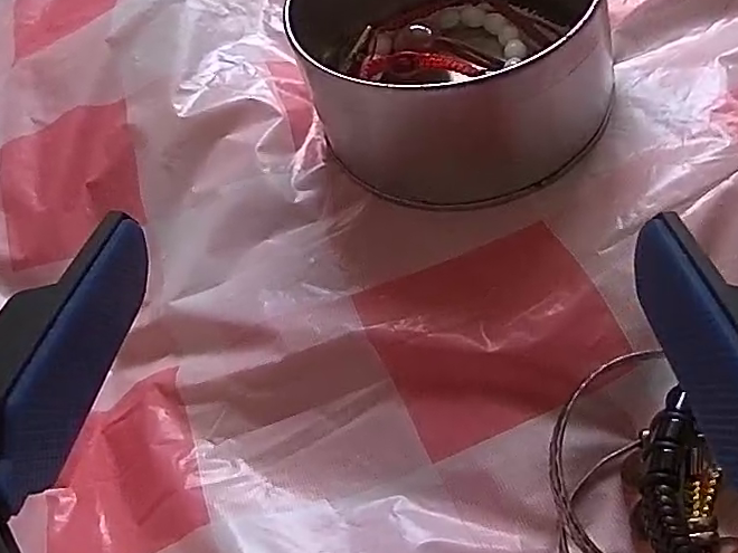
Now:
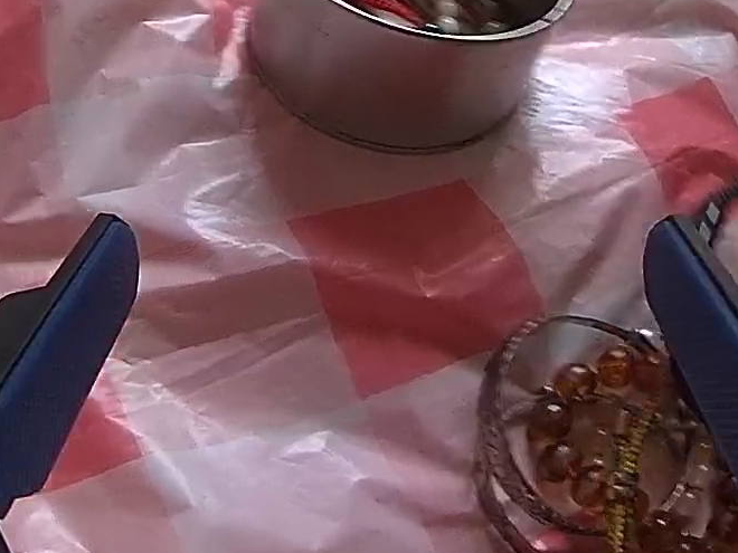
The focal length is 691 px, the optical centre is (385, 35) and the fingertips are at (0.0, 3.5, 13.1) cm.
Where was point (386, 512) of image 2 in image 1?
out of view
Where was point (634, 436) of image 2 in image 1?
[710, 476]
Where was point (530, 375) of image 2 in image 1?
[629, 422]
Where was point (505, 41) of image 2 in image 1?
[529, 67]
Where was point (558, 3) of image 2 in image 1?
[589, 10]
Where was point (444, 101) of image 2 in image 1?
[505, 144]
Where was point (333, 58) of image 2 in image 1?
[382, 130]
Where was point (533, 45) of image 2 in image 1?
[577, 62]
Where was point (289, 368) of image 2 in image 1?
[361, 436]
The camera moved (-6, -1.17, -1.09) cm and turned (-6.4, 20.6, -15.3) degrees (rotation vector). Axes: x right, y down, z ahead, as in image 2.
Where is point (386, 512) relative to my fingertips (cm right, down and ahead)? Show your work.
Same point in image 1: out of view, so can't triangulate
Estimated depth ≈ 13.4 cm
Right of the camera ≈ 0.0 cm
Down from the camera ≈ 11.2 cm
From the fingertips = (right, down, depth) - fingertips = (0.0, 11.2, 13.4) - (0.0, 3.5, 13.1) = (0.0, 7.7, 0.3) cm
Is that point where the fingertips would close? no
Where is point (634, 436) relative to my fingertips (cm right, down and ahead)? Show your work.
Same point in image 1: (710, 476)
Lens distortion: large, but it mostly cancels out here
Without the rotation = (710, 476) rotated by (6.4, -20.6, 15.3) degrees = (333, 380)
Shift in x = 333 - 634 = -301 px
Pixels from centre = 333 - 385 = -52 px
Depth = (focal length · move right - pixels from centre · move ahead) / shift = (691 · (-6) - (-52) · (-1.09)) / (-301) = (-4146 - 56.68) / (-301) = -4202.68 / (-301) = 14.0 cm
Right of the camera ≈ 6.1 cm
Down from the camera ≈ 9.8 cm
From the fingertips = (right, down, depth) - fingertips = (6.1, 9.8, 14.0) - (0.0, 3.5, 13.1) = (6.1, 6.3, 0.9) cm
Is that point where the fingertips would close? no
